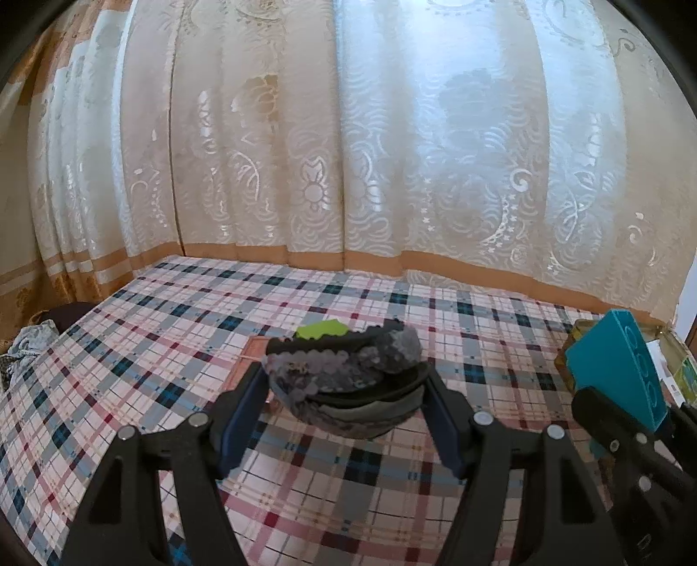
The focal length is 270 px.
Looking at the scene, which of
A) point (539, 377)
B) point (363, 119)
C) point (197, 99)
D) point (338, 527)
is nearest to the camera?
point (338, 527)

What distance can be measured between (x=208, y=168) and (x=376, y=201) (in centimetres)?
26.4

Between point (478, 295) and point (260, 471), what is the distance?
324 millimetres

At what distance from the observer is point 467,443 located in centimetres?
6.5

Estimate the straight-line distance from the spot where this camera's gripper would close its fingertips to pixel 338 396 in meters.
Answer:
0.040

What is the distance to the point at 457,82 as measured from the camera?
225 mm

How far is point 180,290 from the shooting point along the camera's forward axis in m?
0.333

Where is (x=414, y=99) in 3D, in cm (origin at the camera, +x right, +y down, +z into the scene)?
(9.4, -25.3, 26.1)

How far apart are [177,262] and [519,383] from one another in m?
0.541

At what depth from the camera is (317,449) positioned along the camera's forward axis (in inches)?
6.13

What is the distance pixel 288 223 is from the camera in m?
0.365

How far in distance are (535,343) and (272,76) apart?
475mm

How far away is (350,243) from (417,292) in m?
0.111

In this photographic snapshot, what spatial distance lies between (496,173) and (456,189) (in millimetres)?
58

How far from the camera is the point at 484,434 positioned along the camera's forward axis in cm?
6.5

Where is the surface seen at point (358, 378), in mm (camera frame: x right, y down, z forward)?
(7, 31, 98)

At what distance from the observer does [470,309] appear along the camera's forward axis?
301mm

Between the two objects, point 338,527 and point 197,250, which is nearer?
point 338,527

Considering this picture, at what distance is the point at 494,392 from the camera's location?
19.3 centimetres

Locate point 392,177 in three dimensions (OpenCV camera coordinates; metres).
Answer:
(0.063, -0.147, 0.297)

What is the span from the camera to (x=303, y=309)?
0.298m

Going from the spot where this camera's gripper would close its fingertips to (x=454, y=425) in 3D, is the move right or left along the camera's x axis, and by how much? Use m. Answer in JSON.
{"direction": "right", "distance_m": 0.036}

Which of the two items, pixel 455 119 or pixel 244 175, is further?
pixel 244 175

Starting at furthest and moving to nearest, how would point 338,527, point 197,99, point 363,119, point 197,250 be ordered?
point 197,250 → point 197,99 → point 363,119 → point 338,527

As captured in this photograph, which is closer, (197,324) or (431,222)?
(197,324)

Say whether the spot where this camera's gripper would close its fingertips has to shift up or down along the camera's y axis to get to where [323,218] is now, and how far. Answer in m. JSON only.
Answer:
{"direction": "up", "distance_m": 0.141}

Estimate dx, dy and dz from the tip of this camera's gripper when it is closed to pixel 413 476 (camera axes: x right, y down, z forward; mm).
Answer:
(46, 78, 7)
